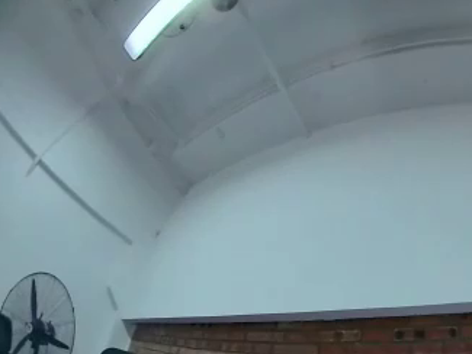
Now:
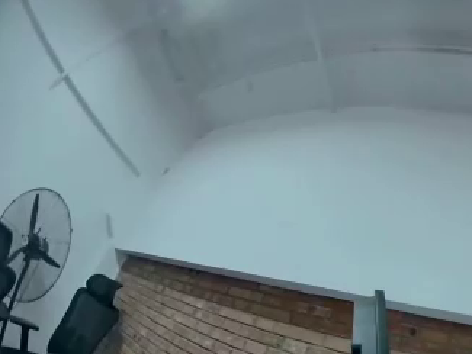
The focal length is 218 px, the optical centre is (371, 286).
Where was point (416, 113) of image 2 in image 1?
[388, 118]
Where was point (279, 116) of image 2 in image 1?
[256, 155]
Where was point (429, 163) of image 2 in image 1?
[417, 159]
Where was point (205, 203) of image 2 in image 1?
[203, 254]
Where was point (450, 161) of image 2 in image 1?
[438, 152]
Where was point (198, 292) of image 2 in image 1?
[214, 345]
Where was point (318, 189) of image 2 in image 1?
[314, 212]
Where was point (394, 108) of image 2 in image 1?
[366, 118]
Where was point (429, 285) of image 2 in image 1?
[458, 278]
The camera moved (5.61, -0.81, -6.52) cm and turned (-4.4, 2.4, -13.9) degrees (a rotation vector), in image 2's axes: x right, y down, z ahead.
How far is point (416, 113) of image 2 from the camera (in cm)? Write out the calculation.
Same point in image 1: (388, 118)
Lens distortion: too large to triangulate
Depth by eye: about 139.1 cm
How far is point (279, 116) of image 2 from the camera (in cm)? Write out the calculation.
Same point in image 1: (256, 155)
Lens distortion: too large to triangulate
Depth by eye: about 168.8 cm
